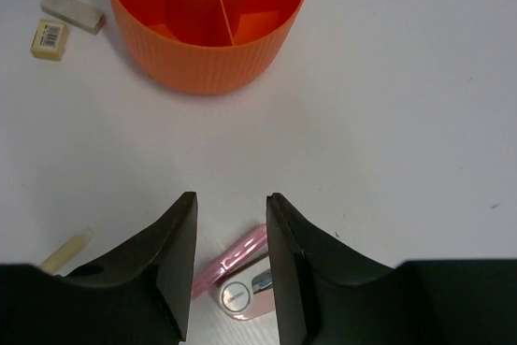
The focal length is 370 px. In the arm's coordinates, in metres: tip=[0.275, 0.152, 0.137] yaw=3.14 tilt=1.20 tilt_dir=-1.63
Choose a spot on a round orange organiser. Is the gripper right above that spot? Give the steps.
Round orange organiser: pixel (203, 27)
Going straight down, the gripper lands at: (205, 241)
Gap right in the image: about -0.009 m
Gap up in the image: about 0.162 m
Image right, in the arm's axes = (cos(yaw), sin(yaw)) = (cos(3.14), sin(3.14)) = (-1.000, 0.002)
Image up, in the arm's axes = (-sin(yaw), cos(yaw)) = (-0.002, -1.000)
Move = gap right * image right + gap up * image up = -0.009 * (-1.000, 0.002) + 0.162 * (-0.002, -1.000) = (0.009, -0.162) m
Target = tip + move = (0.275, 0.152) + (0.009, -0.162) = (0.284, -0.010) m
Length of the move = sqrt(0.009^2 + (-0.162)^2) = 0.162 m
Lined up (within 0.02 m)? 0.162 >= 0.02, so no
